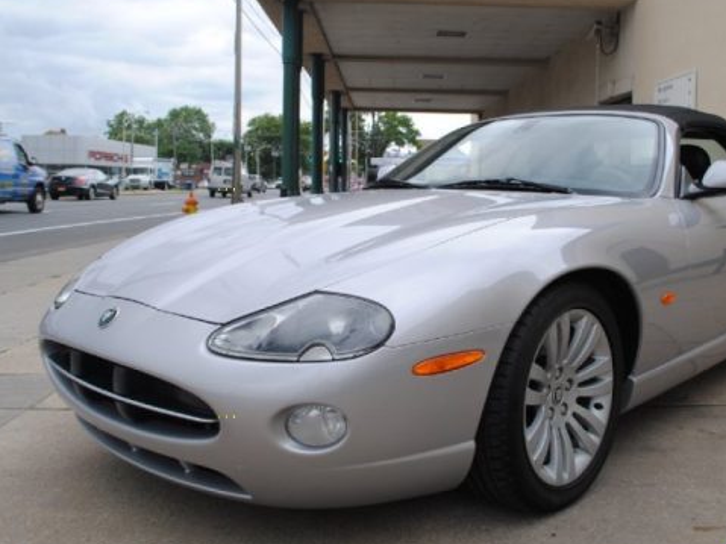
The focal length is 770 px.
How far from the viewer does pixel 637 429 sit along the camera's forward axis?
3277 mm

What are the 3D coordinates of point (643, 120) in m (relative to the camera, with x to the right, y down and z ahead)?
(1.29, -0.70, 3.46)

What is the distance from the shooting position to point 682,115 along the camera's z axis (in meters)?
3.57

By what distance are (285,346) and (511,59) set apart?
15.2m

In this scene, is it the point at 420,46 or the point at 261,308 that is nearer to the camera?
the point at 261,308

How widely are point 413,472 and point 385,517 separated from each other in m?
0.40

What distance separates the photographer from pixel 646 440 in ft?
10.3

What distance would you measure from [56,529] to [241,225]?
1213 millimetres

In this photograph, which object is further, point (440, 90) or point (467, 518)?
point (440, 90)

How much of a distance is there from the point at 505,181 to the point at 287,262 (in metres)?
1.37

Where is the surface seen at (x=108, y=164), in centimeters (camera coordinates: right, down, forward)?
(-2423, -1028, 7423)

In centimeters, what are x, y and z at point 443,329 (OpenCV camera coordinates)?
(22, 16, 209)

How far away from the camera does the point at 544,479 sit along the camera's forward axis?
2.39 meters

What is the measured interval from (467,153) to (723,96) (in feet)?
17.6

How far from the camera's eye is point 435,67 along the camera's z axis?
17.6 metres

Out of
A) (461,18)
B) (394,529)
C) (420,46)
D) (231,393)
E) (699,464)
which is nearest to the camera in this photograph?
(231,393)

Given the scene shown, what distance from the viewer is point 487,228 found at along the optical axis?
2.47m

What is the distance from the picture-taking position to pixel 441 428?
6.98 feet

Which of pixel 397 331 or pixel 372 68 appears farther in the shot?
pixel 372 68

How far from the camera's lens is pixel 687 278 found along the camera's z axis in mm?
2973

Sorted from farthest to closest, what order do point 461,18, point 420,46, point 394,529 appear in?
point 420,46, point 461,18, point 394,529

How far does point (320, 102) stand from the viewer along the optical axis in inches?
713

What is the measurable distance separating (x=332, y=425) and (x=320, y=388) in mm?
118
